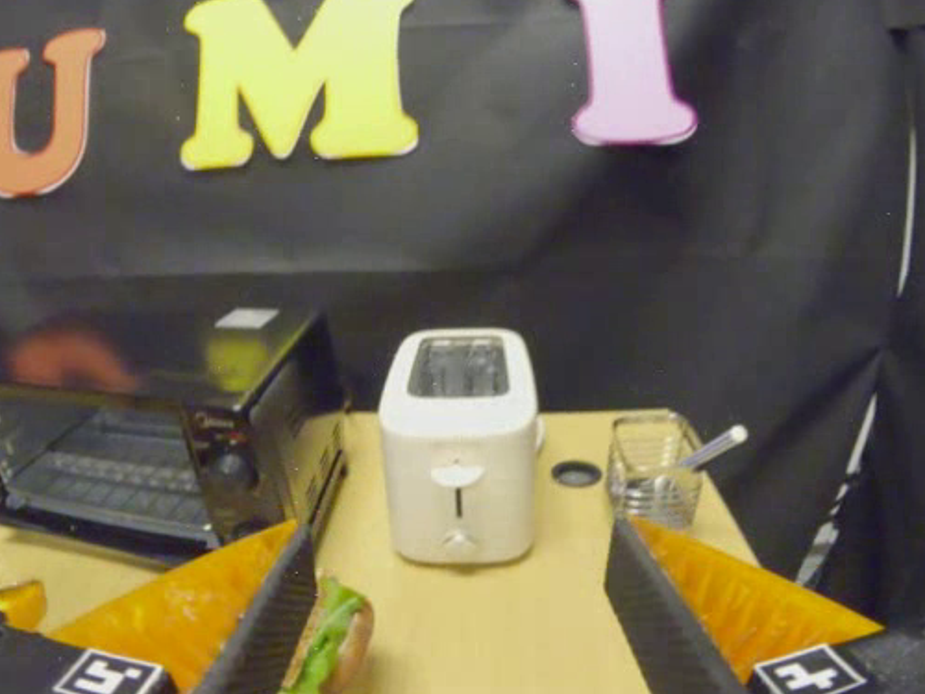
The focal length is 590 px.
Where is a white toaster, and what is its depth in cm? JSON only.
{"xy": [435, 483], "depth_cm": 43.8}
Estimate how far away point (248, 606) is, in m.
0.091
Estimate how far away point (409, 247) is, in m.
0.802
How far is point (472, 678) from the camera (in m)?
0.324
